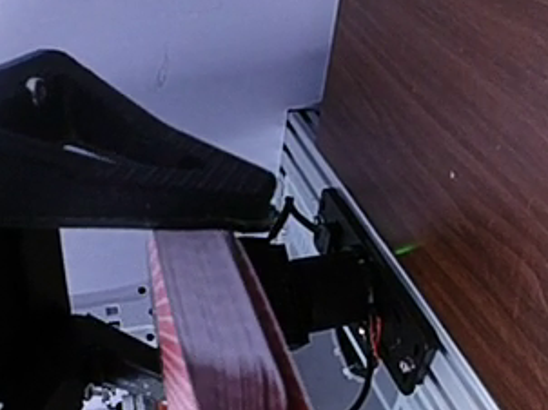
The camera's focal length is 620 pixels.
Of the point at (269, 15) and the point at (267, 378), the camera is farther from the point at (269, 15).
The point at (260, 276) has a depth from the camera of 44.5 cm.
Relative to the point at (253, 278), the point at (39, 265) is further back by 6.8 cm.
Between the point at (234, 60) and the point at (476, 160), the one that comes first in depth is the point at (476, 160).
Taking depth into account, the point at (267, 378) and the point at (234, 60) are 53.5 cm apart.
